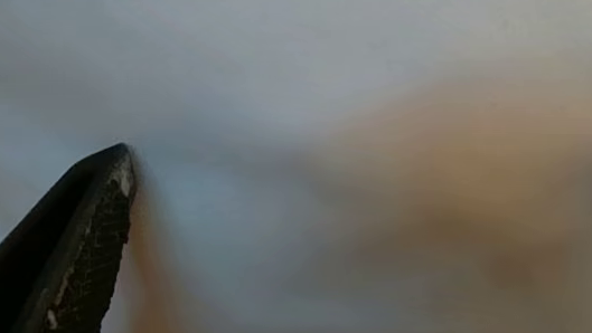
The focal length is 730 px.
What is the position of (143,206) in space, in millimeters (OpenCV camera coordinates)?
(-25, 7, 122)

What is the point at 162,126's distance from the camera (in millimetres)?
118

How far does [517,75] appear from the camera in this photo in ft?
0.366

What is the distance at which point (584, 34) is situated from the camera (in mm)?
112

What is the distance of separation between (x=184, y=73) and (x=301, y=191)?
0.026 metres

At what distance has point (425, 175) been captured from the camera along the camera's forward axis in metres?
0.112

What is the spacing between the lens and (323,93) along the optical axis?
112 mm

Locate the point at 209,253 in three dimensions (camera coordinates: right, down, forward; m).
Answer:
(-0.014, 0.014, 0.119)

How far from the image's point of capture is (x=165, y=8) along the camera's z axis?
0.114 m

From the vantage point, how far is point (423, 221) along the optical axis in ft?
0.370

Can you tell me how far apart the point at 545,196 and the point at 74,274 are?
71 millimetres

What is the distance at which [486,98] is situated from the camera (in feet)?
0.366

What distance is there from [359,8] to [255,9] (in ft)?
0.052

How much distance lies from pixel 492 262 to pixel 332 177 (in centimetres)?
2.9

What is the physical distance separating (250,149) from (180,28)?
0.070 feet

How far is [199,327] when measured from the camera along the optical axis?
12.2 centimetres

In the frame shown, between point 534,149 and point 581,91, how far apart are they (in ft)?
0.039

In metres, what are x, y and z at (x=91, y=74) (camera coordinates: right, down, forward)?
(-0.032, -0.015, 0.118)
